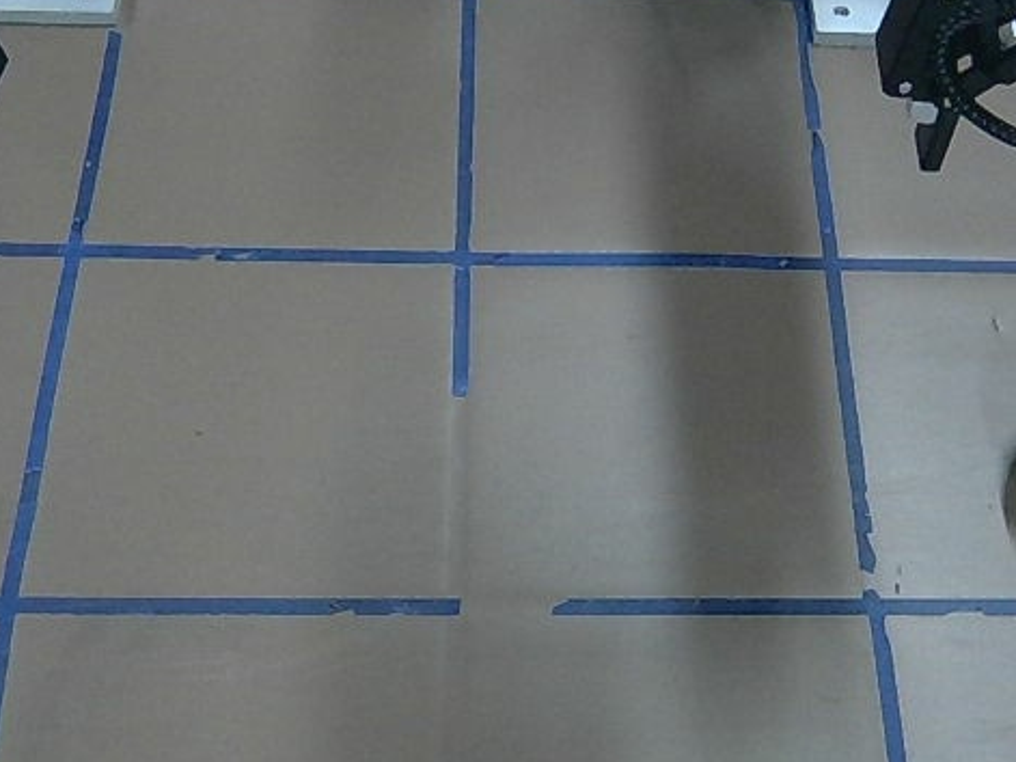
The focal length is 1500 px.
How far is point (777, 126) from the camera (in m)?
1.038
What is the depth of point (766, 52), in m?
1.065
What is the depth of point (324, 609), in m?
0.845
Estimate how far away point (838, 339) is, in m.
0.952
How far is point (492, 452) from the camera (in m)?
0.902
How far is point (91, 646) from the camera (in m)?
0.831
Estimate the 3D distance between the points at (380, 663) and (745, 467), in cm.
24.5
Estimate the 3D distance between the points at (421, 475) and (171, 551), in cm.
14.9
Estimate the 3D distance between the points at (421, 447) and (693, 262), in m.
0.222
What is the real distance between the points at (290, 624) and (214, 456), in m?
0.121
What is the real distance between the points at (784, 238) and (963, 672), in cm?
30.7
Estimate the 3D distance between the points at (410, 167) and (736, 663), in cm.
39.5
